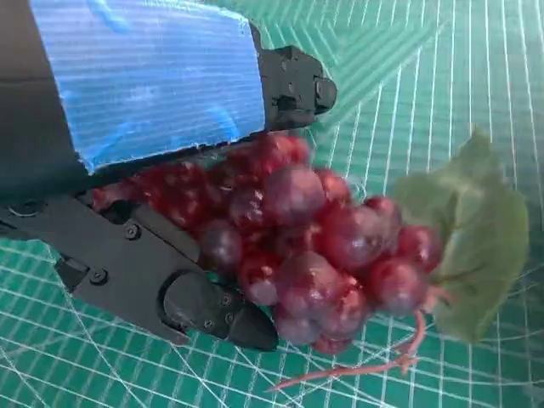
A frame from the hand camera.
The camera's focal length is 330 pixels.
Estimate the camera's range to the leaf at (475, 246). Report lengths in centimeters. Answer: Roughly 13.0 centimeters.
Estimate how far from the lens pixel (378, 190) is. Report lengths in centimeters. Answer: The depth is 15.9 centimeters.
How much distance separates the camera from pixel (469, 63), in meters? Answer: Approximately 0.196 meters.
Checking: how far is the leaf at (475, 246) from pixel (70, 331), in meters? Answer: 0.173 meters
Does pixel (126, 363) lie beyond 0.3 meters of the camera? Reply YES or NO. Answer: NO
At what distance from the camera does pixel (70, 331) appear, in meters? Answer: About 0.144 meters.
